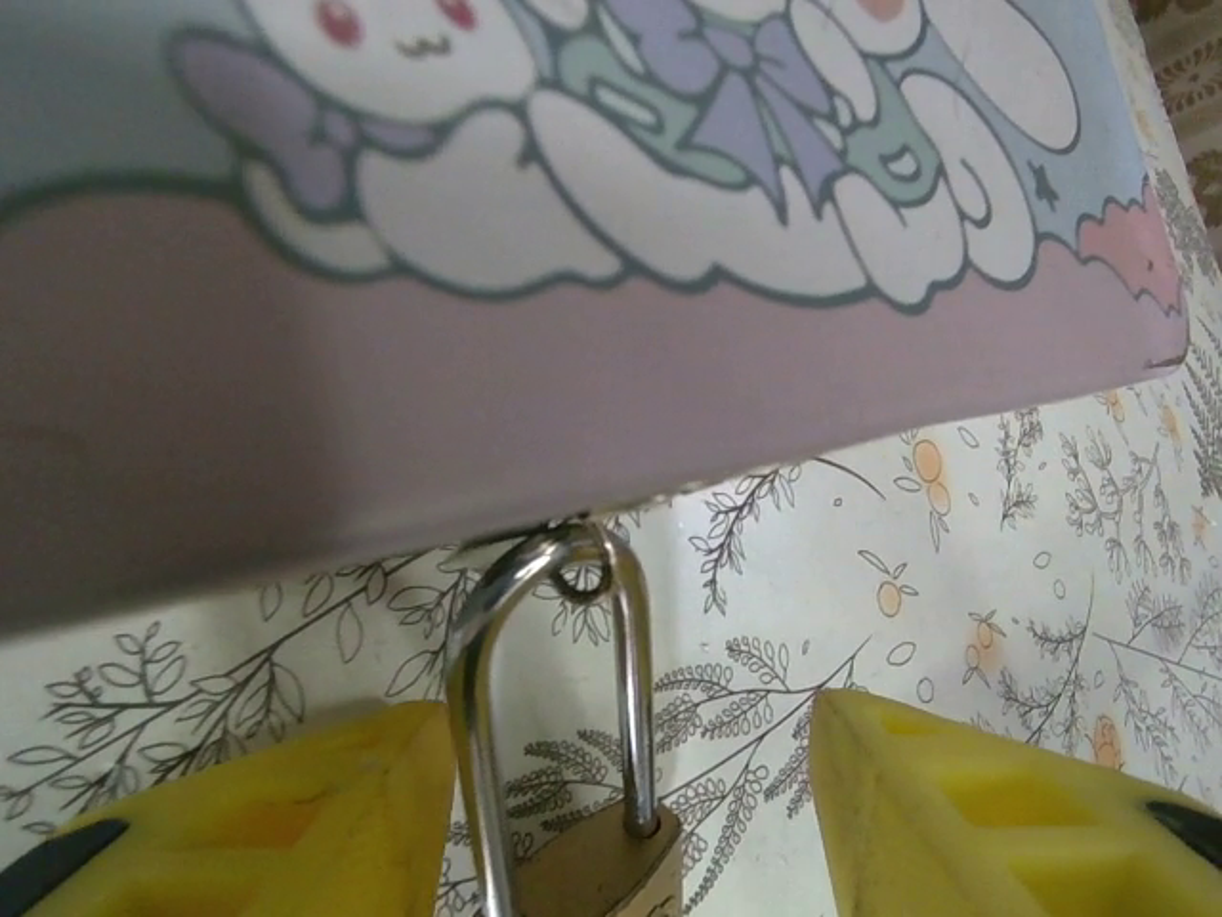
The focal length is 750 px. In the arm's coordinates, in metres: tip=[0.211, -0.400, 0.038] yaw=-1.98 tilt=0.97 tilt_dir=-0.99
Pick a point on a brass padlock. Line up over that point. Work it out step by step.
Brass padlock: at (617, 864)
Going straight down, the gripper lands at: (538, 727)
Error right in the picture ≈ 0.005 m
Error up in the picture ≈ -0.017 m
Picture right, in the arm's axes = (cos(yaw), sin(yaw)) = (cos(-1.98), sin(-1.98)) = (-0.398, -0.917)
Picture up, in the arm's axes = (-sin(yaw), cos(yaw)) = (0.917, -0.398)
Move = error right × picture right + error up × picture up = 0.005 × (-0.398, -0.917) + (-0.017) × (0.917, -0.398) = (-0.018, 0.002) m
Target = tip + move = (0.211, -0.400) + (-0.018, 0.002) = (0.193, -0.398) m
Length of the move = √((-0.018)² + 0.002²) = 0.018 m
Lined up before the move (within 0.02 m)? 0.018 < 0.02, so yes
